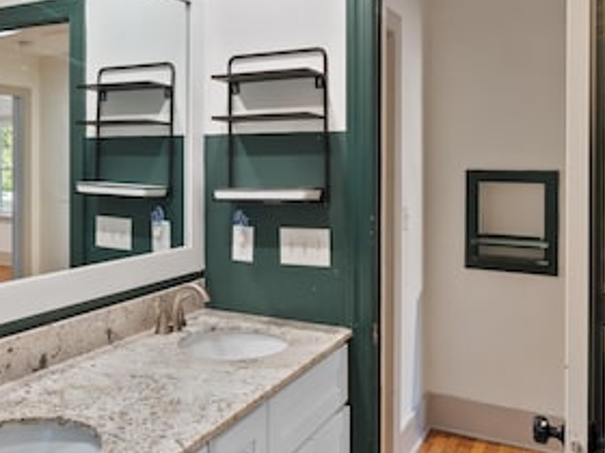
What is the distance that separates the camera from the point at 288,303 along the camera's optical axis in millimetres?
2371

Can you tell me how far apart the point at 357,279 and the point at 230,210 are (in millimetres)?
512

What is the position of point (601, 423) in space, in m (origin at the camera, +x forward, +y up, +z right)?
(1.59, -0.40, 0.61)

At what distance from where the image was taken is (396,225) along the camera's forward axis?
320 centimetres

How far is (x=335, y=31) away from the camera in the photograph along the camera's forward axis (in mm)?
2228

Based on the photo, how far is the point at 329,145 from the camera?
88.9 inches

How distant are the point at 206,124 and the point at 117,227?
1.88 feet

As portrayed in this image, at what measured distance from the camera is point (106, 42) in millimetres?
2005

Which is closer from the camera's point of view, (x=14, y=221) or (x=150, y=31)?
(x=14, y=221)

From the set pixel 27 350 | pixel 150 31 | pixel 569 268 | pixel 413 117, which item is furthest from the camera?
pixel 413 117

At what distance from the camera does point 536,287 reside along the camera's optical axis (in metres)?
3.63

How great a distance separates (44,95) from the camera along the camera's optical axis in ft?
5.97

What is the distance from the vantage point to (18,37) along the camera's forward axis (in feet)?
5.49

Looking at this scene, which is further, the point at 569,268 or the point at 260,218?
the point at 260,218

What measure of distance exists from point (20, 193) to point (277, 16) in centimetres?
111

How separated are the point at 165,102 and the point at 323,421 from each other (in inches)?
45.7

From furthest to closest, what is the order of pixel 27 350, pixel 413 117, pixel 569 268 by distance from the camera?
pixel 413 117 → pixel 27 350 → pixel 569 268

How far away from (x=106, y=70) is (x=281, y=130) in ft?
2.11

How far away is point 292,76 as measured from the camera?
2.23 meters

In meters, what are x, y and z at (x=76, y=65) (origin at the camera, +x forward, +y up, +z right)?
(1.92, 0.50, -0.70)

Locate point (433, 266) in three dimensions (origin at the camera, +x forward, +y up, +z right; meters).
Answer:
(3.81, -0.20, 0.67)

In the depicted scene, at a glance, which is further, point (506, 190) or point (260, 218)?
point (506, 190)

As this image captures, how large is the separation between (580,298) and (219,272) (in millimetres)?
1372
